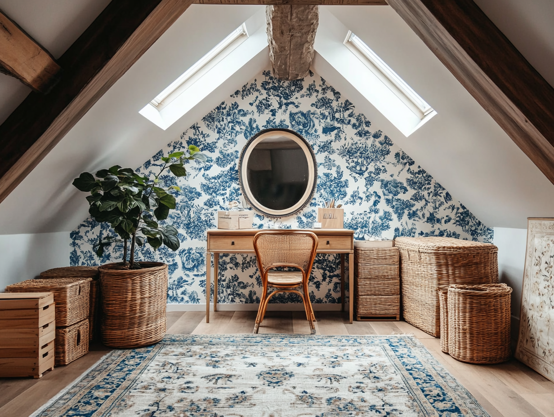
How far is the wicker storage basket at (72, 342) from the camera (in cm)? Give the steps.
Endpoints: (87, 319), (55, 365)
Real span ≈ 36.3 cm
Apparent span = √((87 - 55)² + (365 - 319)²) = 56 px
Focal length ≈ 400 px
Distance = focal length · real span / apparent span = 400 · 36.3 / 56 = 259.3 cm
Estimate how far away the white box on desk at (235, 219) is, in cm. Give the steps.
Endpoints: (217, 220), (252, 219)
Real span ≈ 31.4 cm
Apparent span = √((252 - 217)² + (220 - 219)²) = 35 px
Distance = focal length · real span / apparent span = 400 · 31.4 / 35 = 358.9 cm
